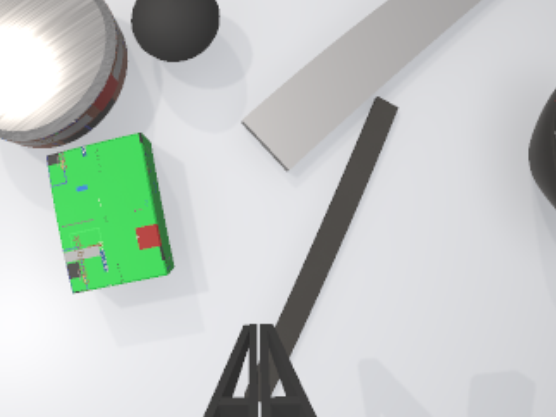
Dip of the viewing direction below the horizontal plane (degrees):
83
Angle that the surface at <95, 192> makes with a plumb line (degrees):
90
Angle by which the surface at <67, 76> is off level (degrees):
0
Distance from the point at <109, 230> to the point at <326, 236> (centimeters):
11
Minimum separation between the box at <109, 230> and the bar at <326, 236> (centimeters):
6
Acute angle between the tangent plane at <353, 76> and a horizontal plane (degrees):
0
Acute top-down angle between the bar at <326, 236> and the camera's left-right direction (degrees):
66
